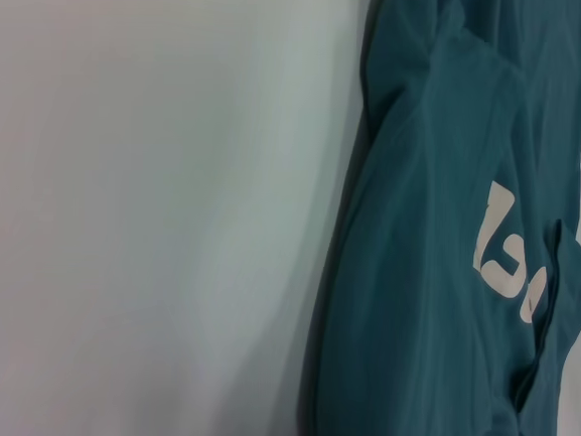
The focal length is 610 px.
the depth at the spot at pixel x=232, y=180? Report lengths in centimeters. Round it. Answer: 16
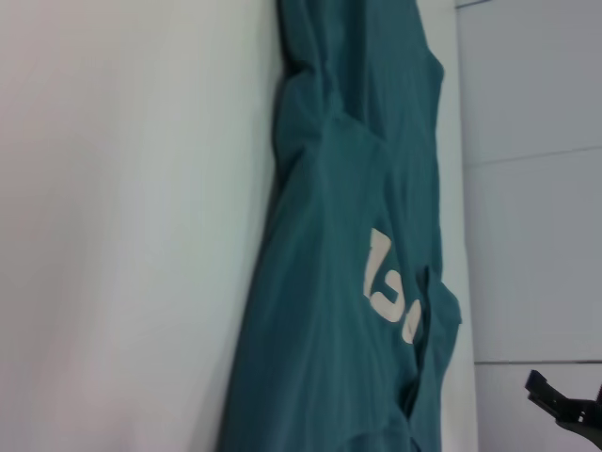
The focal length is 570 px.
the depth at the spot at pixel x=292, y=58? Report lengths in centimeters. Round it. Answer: 30
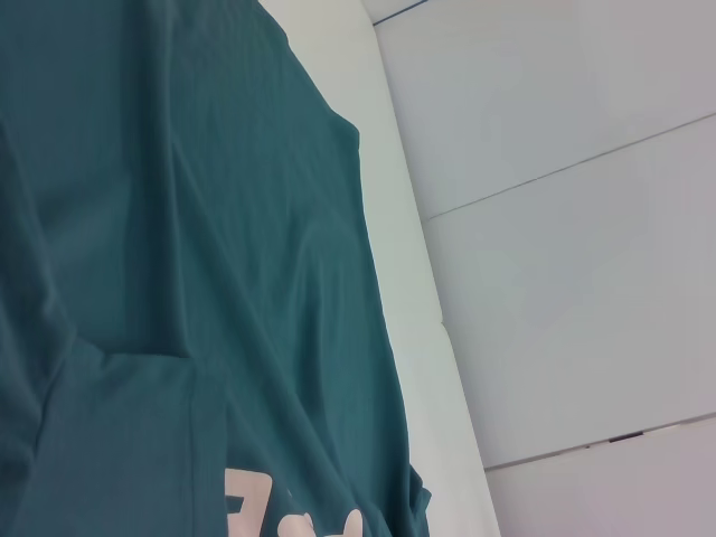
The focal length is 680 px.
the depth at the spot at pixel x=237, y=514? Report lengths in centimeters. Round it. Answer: 31
